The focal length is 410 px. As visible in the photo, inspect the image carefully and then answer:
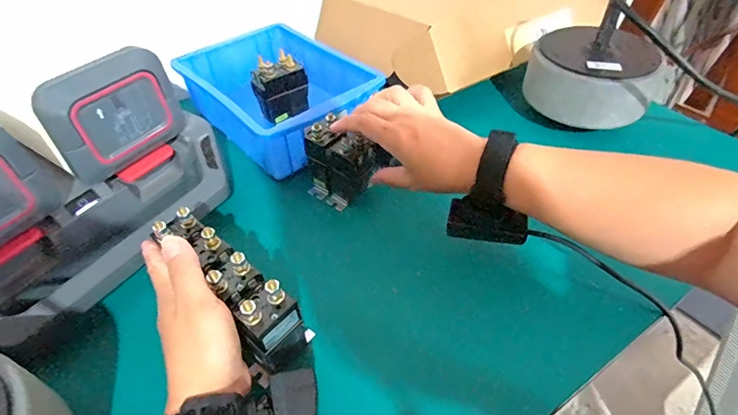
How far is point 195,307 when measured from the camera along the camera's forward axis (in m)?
0.254

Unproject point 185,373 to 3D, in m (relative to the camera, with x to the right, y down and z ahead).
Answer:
(-0.109, 0.098, 0.246)

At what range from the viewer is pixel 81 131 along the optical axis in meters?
0.341

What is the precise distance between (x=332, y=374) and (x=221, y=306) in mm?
114

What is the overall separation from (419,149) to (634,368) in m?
0.999

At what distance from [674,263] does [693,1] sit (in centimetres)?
153.5

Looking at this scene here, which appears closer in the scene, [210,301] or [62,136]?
[210,301]

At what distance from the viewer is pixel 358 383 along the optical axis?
12.73 inches

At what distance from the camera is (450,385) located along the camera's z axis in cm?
32.1

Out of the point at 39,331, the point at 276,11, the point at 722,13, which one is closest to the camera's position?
the point at 39,331

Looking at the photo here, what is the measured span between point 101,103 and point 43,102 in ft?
0.126

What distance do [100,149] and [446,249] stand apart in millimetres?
322

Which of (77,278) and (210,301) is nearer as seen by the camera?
(210,301)

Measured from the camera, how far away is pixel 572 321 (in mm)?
351

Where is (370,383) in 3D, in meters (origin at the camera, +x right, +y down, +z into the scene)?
(0.001, 0.137, 0.324)

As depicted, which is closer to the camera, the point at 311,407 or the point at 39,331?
the point at 311,407

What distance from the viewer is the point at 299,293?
0.373 metres

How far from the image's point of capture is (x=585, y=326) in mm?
348

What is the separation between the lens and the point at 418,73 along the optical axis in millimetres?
532

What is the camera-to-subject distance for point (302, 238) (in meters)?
0.417

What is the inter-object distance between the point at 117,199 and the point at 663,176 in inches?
18.12

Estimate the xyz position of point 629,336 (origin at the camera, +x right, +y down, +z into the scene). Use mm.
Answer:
(212, 105, 338)

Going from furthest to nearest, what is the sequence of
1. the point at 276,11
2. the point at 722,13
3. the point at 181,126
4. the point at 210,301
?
1. the point at 722,13
2. the point at 276,11
3. the point at 181,126
4. the point at 210,301
